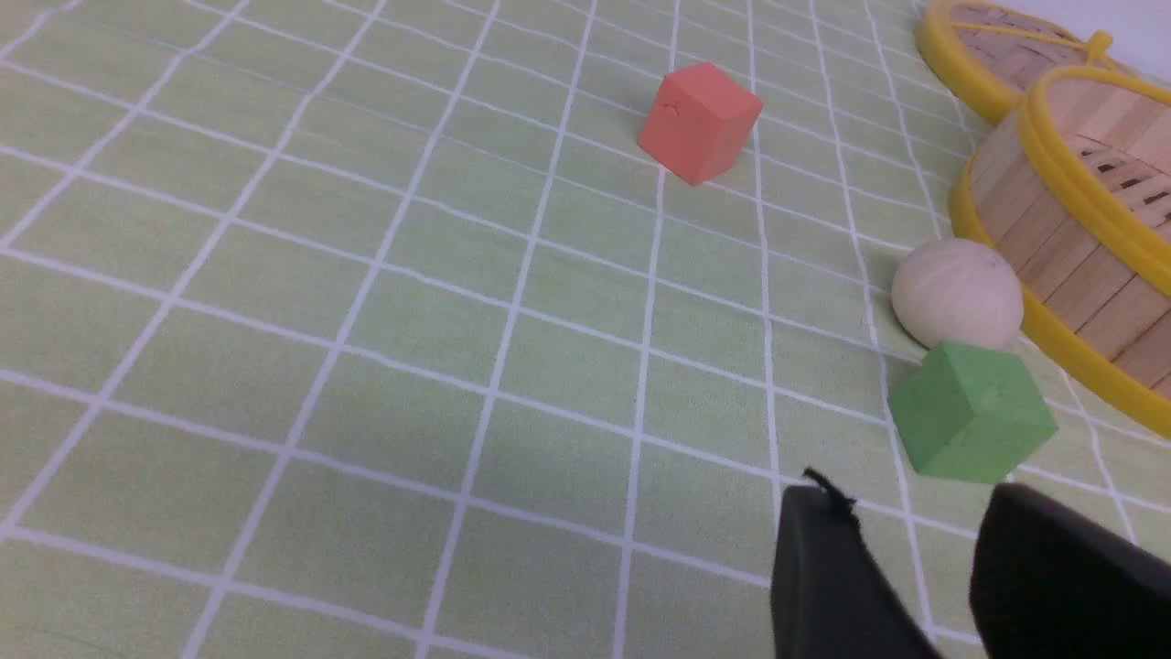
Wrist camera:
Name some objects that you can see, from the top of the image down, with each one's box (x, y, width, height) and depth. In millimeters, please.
1. wooden basket: [917, 0, 206, 124], 548 mm
2. red block: [638, 62, 125, 124], 350 mm
3. wooden basket: [951, 67, 220, 370], 349 mm
4. white ball: [891, 238, 132, 112], 321 mm
5. green block: [889, 342, 169, 141], 269 mm

